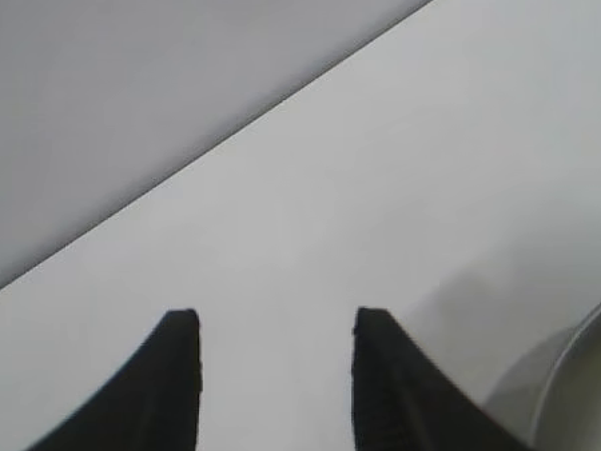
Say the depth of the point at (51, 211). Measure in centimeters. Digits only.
38.3
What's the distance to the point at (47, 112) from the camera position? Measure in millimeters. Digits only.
334
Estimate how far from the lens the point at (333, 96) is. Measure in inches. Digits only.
16.7
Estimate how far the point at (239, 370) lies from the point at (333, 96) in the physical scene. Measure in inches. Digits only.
7.0
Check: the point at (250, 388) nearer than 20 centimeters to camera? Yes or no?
no
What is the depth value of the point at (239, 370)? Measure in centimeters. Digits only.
35.0
